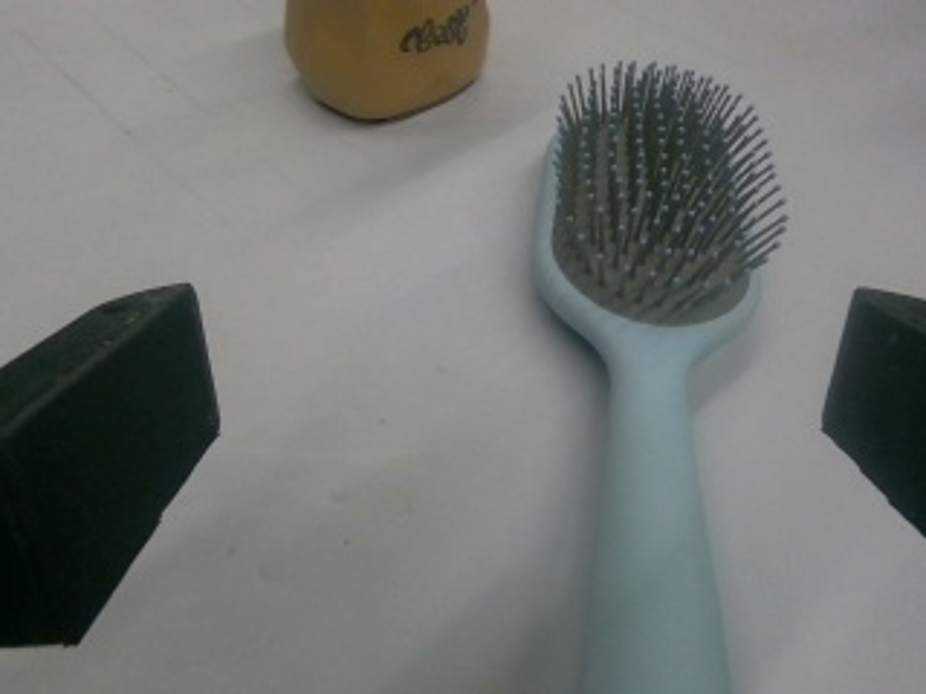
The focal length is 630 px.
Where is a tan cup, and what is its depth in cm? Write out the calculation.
Pixel: (389, 53)
Opposite edges: (293, 60), (481, 60)
Apparent size = 481 − 293 = 188 px
Actual size ≈ 7.5 cm
Distance = focal length × actual size / apparent size = 630 × 7.5 / 188 = 25.1 cm
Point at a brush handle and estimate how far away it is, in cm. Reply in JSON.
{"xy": [658, 654], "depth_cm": 11.8}
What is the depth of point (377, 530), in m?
0.155
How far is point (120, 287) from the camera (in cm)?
19.6
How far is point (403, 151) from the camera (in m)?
0.246
